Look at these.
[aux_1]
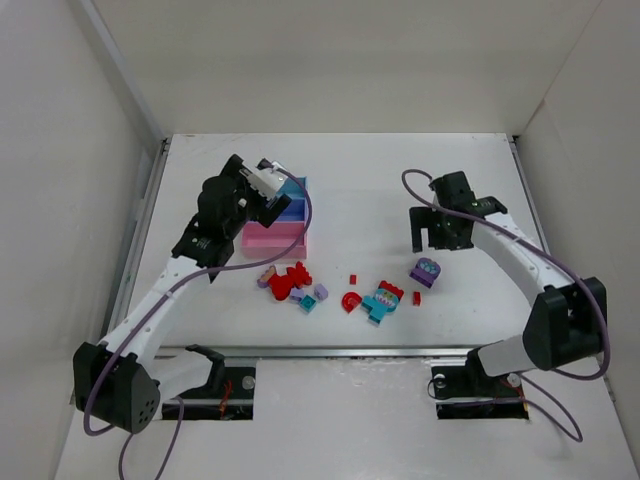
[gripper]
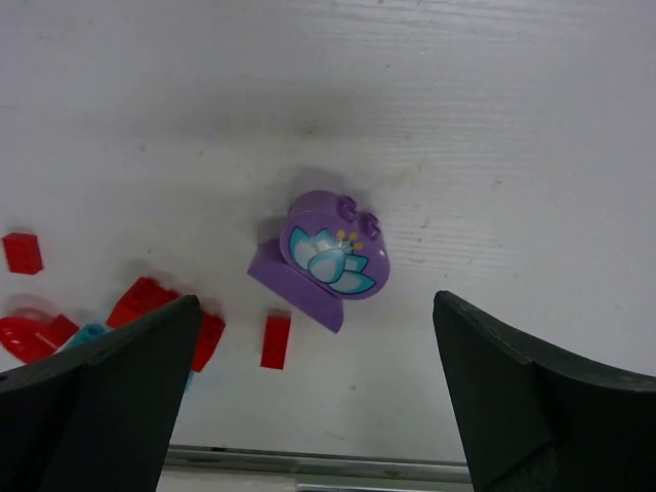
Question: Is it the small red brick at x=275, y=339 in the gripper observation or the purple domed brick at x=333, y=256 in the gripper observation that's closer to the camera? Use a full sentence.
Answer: Looking at the small red brick at x=275, y=339 in the gripper observation and the purple domed brick at x=333, y=256 in the gripper observation, the camera sits closer to the purple domed brick.

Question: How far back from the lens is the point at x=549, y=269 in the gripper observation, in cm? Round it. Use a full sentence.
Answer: The range from the camera to the point at x=549, y=269 in the gripper observation is 25 centimeters.

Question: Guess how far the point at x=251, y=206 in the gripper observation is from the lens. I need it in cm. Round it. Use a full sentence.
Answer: The point at x=251, y=206 in the gripper observation is at a depth of 24 centimeters.

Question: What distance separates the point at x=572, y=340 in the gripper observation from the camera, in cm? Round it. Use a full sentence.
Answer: The z-distance from the camera to the point at x=572, y=340 in the gripper observation is 27 centimeters.

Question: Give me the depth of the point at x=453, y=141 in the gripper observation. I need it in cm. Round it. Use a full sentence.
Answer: Relative to the camera, the point at x=453, y=141 in the gripper observation sits at a depth of 22 centimeters.

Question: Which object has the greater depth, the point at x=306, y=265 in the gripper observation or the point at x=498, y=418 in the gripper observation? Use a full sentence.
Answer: Of the point at x=306, y=265 in the gripper observation and the point at x=498, y=418 in the gripper observation, the more remote from the camera is the point at x=306, y=265 in the gripper observation.

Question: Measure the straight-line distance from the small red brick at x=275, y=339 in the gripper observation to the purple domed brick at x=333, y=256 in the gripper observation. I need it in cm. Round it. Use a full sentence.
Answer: A string stretched from the small red brick at x=275, y=339 in the gripper observation to the purple domed brick at x=333, y=256 in the gripper observation would measure 8 centimeters.

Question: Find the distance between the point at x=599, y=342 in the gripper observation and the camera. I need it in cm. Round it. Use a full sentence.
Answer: Measured from the camera, the point at x=599, y=342 in the gripper observation is 27 centimeters away.

